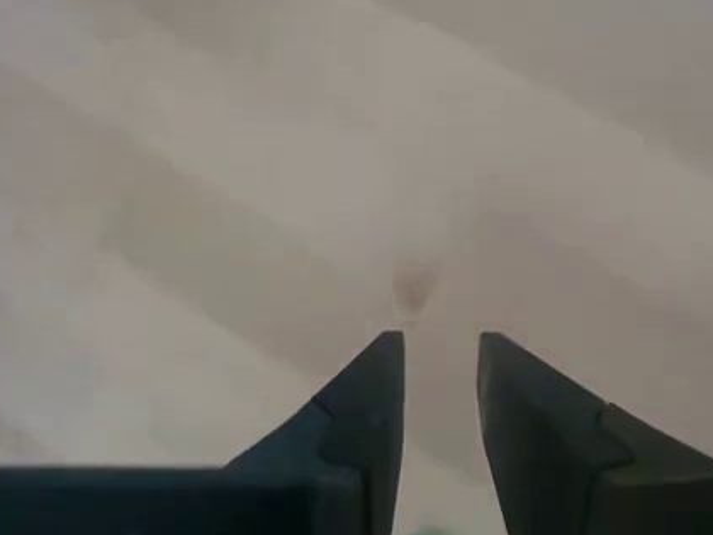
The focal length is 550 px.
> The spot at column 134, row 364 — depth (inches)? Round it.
About 9 inches
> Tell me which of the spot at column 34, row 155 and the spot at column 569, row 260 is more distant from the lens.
The spot at column 34, row 155
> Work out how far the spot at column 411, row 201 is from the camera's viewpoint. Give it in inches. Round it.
About 8 inches
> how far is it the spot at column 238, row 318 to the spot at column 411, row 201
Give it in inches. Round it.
About 3 inches
